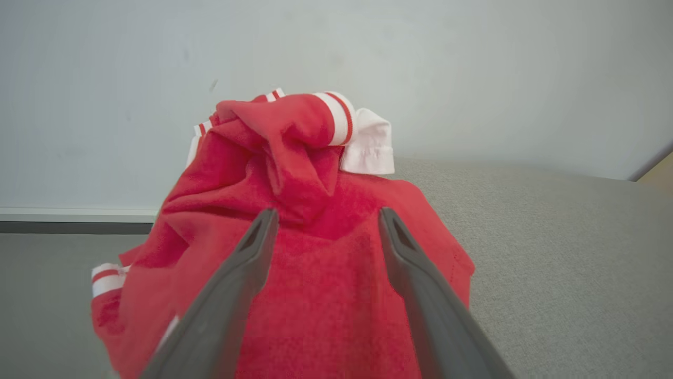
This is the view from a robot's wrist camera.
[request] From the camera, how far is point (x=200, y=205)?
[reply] 0.125 m
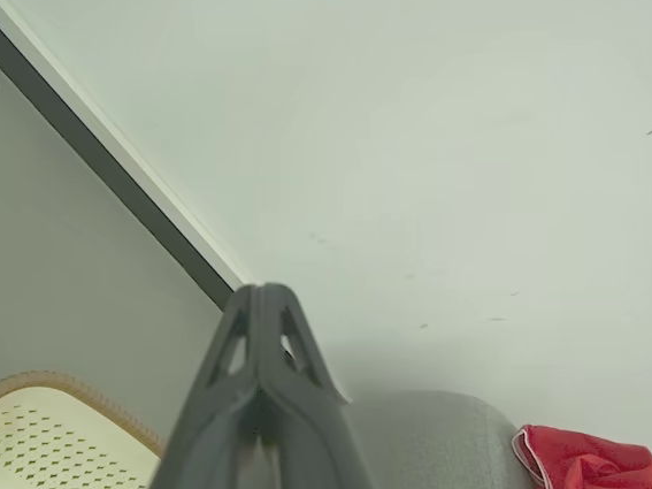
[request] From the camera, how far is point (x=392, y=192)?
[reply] 0.687 m
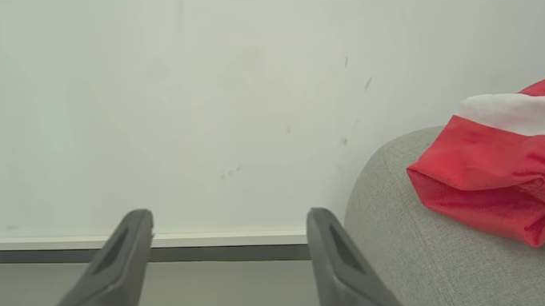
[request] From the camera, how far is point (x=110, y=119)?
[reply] 0.643 m
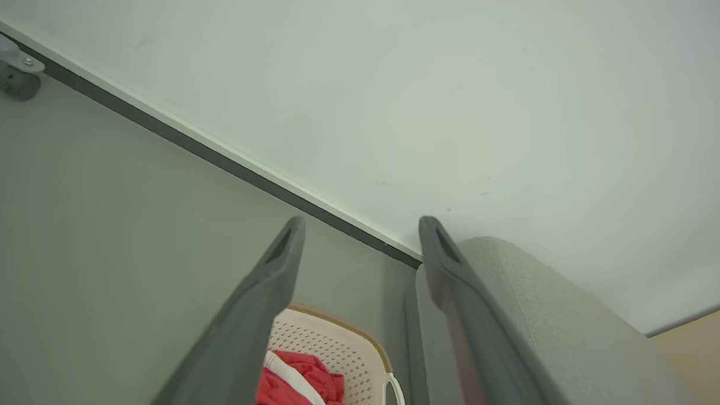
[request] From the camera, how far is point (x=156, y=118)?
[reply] 0.598 m
